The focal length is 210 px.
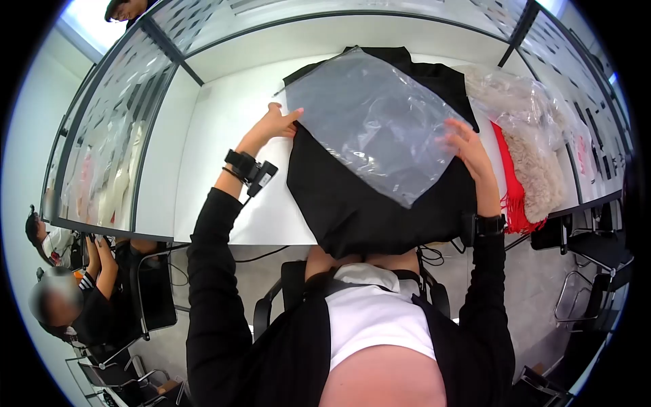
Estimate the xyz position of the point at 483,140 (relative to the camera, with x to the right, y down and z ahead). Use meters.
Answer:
(0.377, -0.141, 0.356)

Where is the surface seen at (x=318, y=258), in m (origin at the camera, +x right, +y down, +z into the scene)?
(-0.007, 0.166, 0.599)

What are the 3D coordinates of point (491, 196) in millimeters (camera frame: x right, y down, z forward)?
(295, -9, 270)

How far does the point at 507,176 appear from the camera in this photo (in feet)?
1.065

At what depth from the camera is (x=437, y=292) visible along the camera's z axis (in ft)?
1.420

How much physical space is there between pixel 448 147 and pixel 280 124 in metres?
0.315

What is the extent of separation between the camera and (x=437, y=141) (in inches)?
13.38

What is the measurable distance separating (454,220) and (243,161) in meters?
0.391

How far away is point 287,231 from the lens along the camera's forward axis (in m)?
0.385

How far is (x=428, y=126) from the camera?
1.154ft

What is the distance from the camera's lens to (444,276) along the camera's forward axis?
88.8cm

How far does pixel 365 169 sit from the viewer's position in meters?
0.364

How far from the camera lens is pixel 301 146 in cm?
40.4

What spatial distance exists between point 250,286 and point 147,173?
858 millimetres

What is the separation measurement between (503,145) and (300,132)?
47.3 cm

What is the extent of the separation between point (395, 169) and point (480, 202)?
0.176 meters

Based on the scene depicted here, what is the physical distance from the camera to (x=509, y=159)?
323 mm
